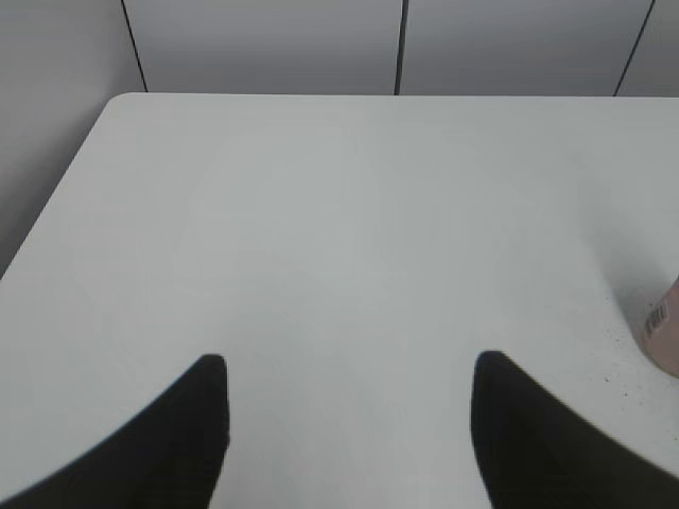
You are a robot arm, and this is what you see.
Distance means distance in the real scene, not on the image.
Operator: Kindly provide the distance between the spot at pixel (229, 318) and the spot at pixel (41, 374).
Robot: Best guess: 14.4 centimeters.
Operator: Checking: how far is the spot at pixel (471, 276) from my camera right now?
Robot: The depth is 48.1 centimeters.
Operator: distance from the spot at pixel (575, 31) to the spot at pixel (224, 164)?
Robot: My estimate is 56.8 centimeters.
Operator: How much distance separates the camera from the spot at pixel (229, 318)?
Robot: It's about 44.1 centimeters away.
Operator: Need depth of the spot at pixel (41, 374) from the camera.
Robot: Maybe 40.0 centimeters.
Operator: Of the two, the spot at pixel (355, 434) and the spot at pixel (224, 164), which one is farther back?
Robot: It would be the spot at pixel (224, 164).
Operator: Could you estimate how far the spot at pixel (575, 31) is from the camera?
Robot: It's about 78.9 centimeters away.
